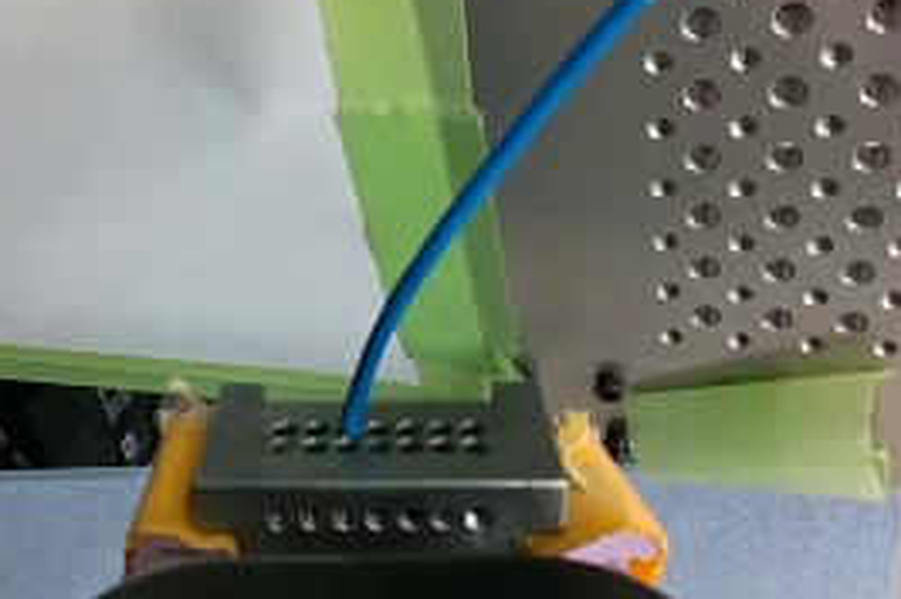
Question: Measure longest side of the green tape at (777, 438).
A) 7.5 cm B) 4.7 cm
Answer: A

